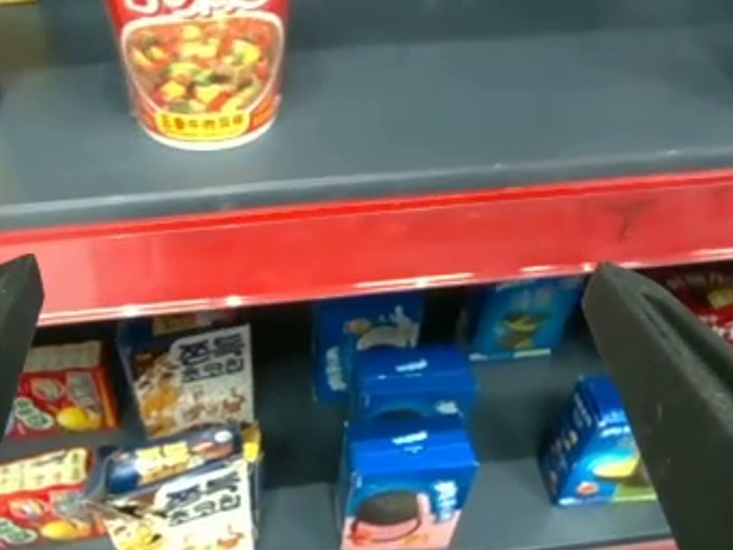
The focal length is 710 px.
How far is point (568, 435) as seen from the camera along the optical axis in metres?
0.641

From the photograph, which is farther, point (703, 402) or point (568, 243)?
point (568, 243)

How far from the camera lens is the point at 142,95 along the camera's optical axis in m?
0.303

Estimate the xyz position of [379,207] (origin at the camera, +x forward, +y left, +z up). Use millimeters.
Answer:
(306, -5, 27)

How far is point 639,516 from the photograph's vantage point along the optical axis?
678 mm

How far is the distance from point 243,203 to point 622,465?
1.553 ft

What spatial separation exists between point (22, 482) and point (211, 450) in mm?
168

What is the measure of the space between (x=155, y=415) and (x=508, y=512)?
0.329m

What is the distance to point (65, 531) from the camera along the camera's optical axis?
0.571m

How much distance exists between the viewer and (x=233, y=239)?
0.963 feet

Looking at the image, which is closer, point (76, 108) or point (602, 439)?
point (76, 108)

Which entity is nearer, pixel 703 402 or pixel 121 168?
pixel 703 402

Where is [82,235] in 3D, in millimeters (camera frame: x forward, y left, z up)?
(278, 113, 16)

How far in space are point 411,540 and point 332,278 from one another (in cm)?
37.7

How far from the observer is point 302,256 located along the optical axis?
304 millimetres

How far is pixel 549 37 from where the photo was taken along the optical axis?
1.402 ft

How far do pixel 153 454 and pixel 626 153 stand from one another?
1.157ft

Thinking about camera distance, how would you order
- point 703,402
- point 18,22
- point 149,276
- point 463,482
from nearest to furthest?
point 703,402, point 149,276, point 18,22, point 463,482

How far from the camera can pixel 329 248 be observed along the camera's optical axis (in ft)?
1.005

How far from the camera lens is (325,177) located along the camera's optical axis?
1.009ft

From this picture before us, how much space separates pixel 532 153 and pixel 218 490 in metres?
0.320

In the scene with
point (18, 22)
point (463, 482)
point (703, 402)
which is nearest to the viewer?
point (703, 402)

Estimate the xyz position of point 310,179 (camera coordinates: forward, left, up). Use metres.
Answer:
(0.305, 0.023, 0.039)
